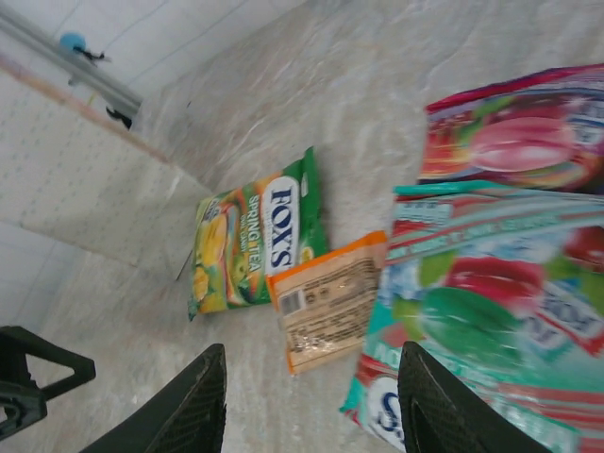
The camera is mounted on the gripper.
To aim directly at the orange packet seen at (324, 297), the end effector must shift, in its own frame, down.
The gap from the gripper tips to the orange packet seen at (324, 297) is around 6.8 in.
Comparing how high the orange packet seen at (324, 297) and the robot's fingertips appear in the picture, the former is higher.
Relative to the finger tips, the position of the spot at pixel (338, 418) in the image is lower.
